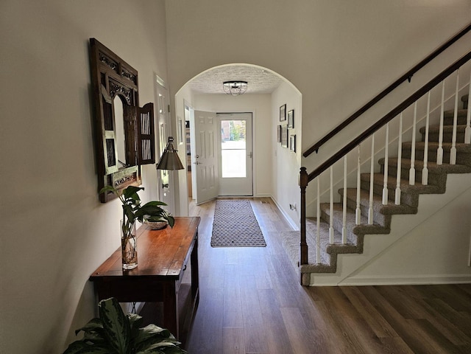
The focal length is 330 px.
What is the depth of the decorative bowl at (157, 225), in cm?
240.2
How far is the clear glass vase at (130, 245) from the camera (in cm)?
169.9
